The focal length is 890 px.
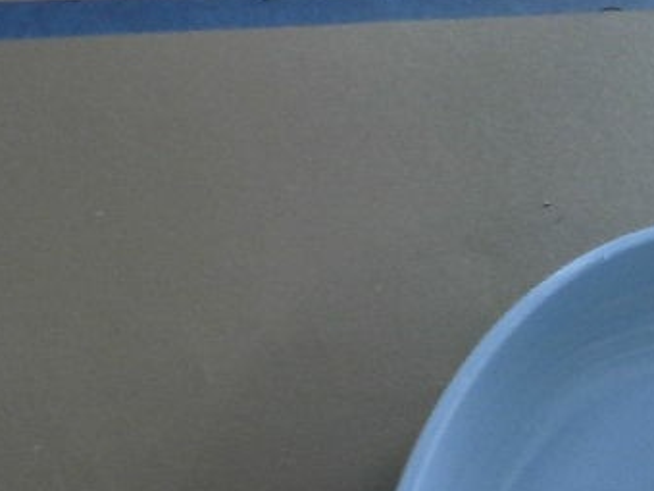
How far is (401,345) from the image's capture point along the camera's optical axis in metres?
0.227

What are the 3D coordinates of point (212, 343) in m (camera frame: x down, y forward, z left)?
(0.023, 0.210, 0.027)

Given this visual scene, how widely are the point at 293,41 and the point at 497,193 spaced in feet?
0.228

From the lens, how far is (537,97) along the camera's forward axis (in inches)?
10.27

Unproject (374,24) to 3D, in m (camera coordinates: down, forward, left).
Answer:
(-0.062, 0.253, -0.013)

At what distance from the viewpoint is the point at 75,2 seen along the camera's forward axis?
227 millimetres

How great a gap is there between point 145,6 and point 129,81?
0.023 meters

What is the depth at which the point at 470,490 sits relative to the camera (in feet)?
0.600

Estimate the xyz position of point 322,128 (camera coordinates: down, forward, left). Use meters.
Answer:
(-0.031, 0.239, 0.001)

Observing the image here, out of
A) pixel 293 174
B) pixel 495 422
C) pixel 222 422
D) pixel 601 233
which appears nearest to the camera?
pixel 495 422

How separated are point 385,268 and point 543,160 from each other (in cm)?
5.9

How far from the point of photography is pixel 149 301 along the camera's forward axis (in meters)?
0.208

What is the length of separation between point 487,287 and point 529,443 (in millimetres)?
55

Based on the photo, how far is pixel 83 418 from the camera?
0.641 feet

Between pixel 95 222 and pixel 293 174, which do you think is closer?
pixel 95 222

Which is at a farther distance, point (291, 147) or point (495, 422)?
point (291, 147)

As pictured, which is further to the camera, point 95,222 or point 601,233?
point 601,233

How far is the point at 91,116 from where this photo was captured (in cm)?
21.9

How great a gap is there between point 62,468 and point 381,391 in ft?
0.255

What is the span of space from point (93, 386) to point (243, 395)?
0.113ft

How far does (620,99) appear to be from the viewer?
10.58 inches

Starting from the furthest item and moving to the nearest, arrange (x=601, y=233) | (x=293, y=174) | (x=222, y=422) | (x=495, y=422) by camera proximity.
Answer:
(x=601, y=233) > (x=293, y=174) > (x=222, y=422) > (x=495, y=422)

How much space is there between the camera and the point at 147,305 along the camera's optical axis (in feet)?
0.683
